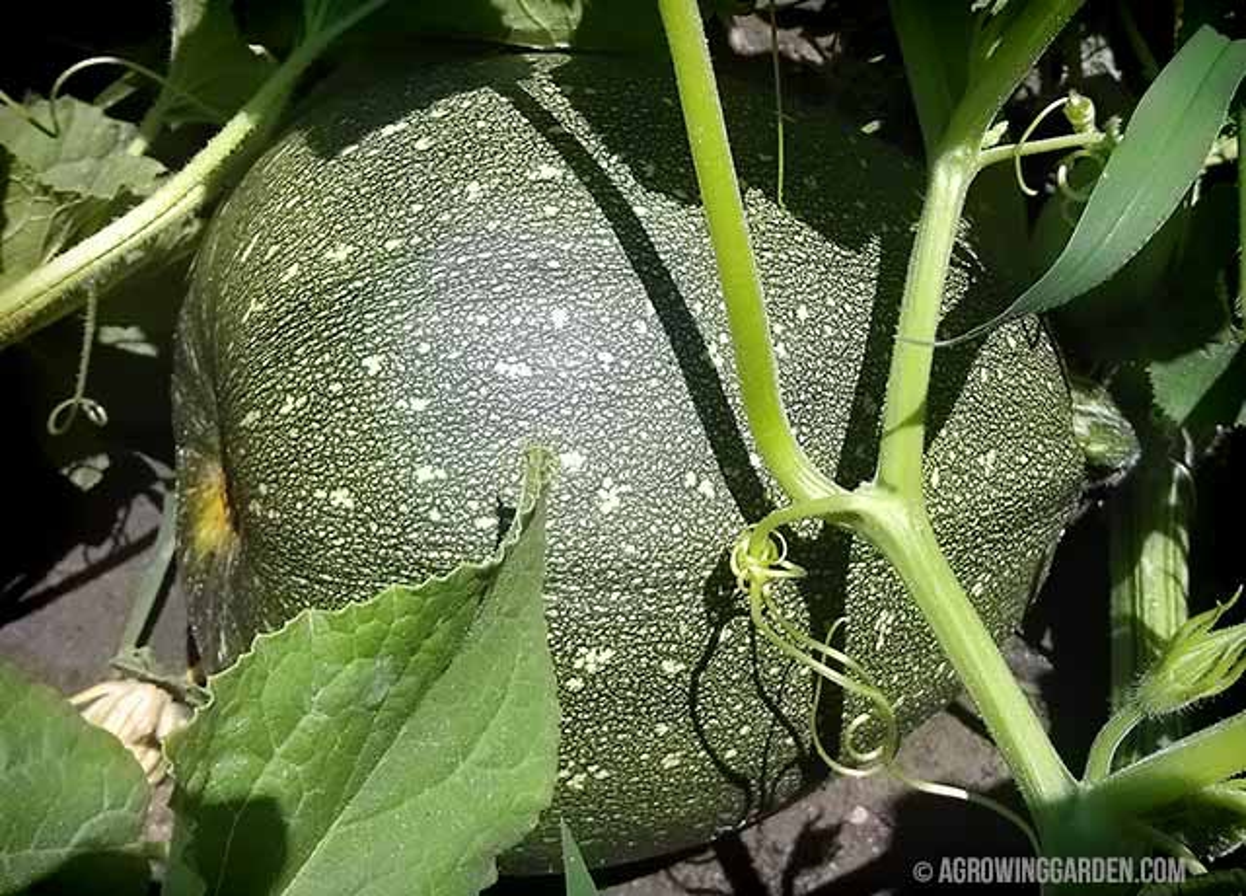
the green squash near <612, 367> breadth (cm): 25.7
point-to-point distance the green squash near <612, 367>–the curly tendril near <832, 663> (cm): 11.0
